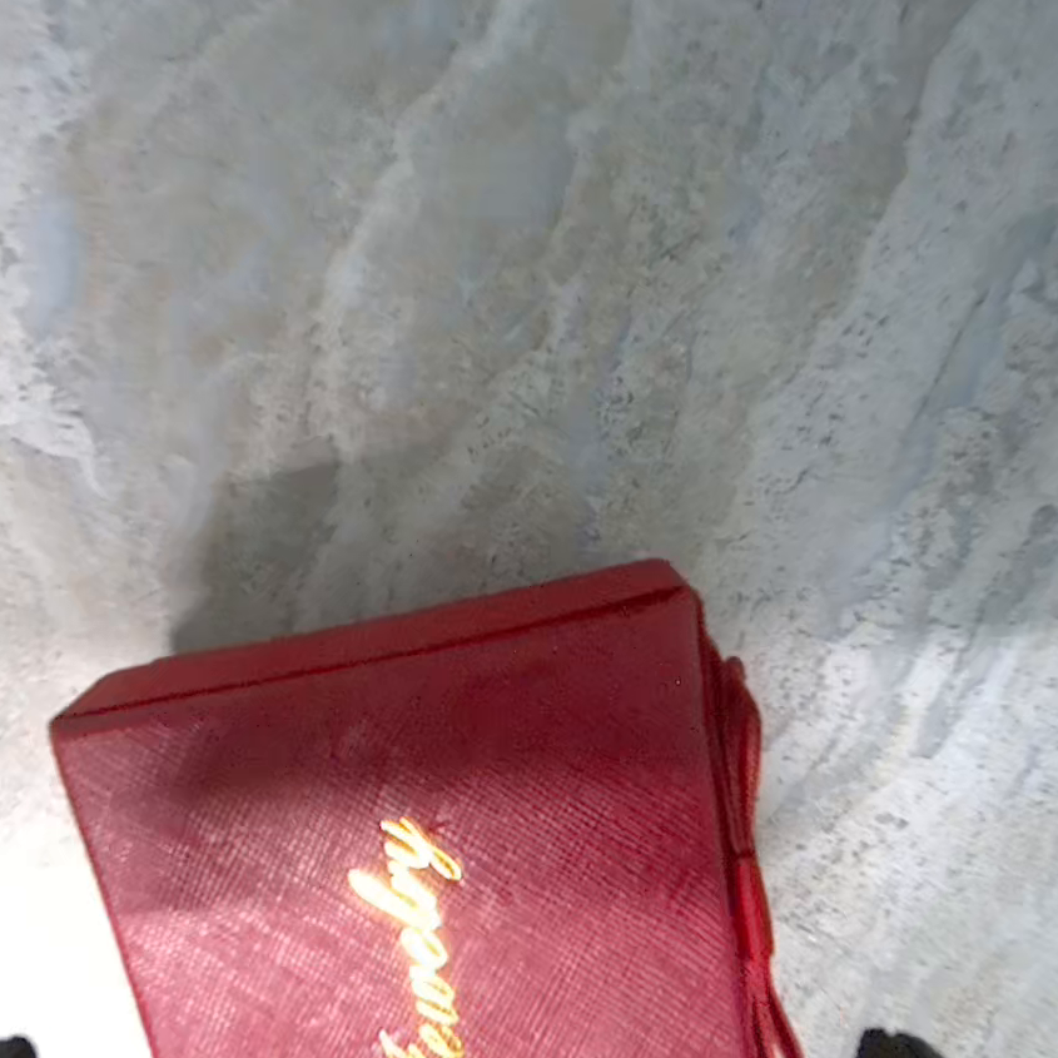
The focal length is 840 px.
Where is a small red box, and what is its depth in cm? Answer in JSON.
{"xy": [413, 821], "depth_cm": 11.4}
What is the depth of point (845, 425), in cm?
13.5
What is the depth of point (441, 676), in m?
0.110
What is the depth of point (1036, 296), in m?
0.131
